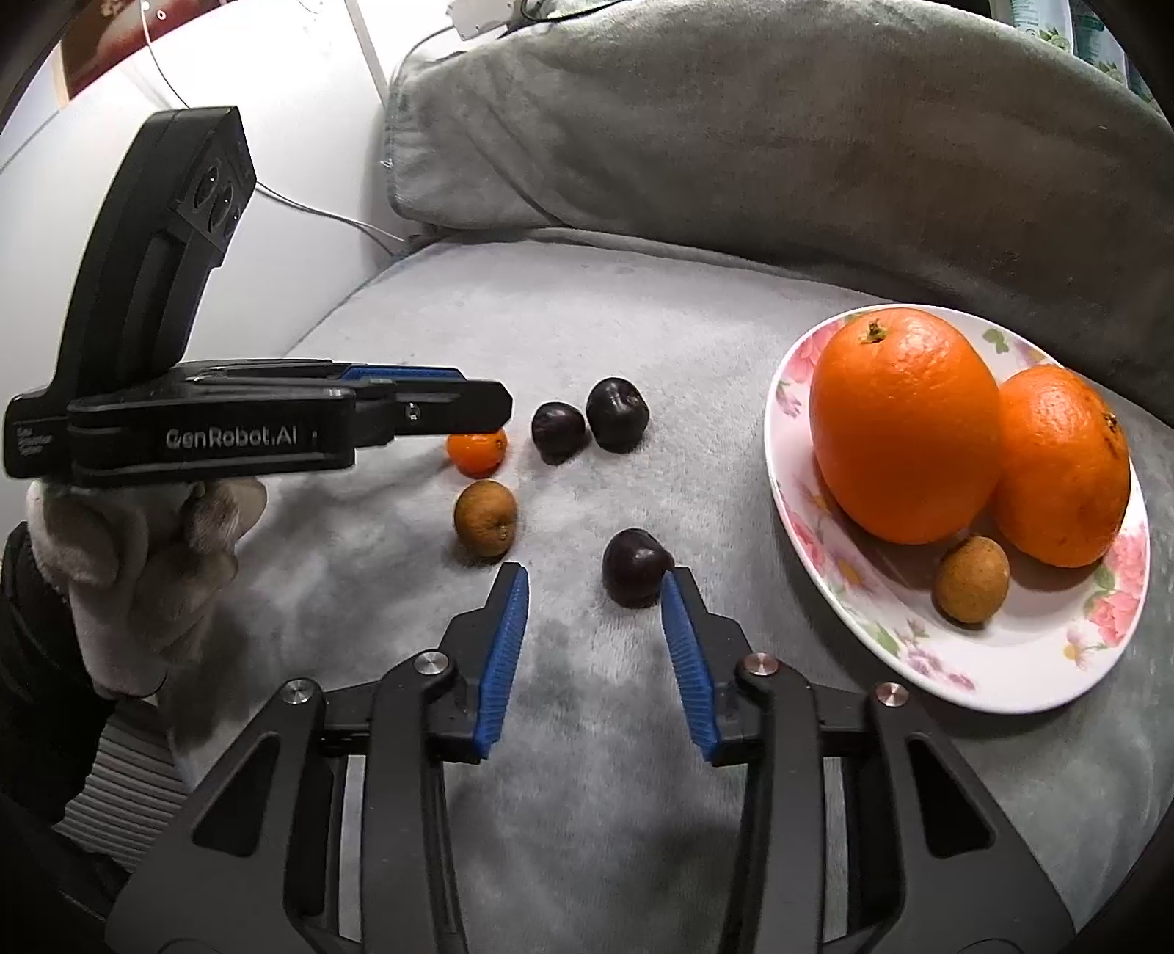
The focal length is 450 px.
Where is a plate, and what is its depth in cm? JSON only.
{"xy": [822, 587], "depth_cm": 10.2}
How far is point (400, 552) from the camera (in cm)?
17.7
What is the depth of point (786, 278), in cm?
24.9
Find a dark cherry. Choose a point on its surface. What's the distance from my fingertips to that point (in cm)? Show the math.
Where the fingertips would meet: at (593, 588), depth ≈ 12.9 cm
Dark cherry: at (635, 565), depth ≈ 13.7 cm
Forward = object depth - fingertip depth = 13.7 - 12.9 = 0.8 cm
Right of the fingertips ≈ 1.3 cm
Down from the fingertips ≈ -0.5 cm
Straight-line distance = √(forward² + right² + down²) = √(0.8² + 1.3² + (-0.5)²) = 1.6 cm
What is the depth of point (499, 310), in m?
0.293
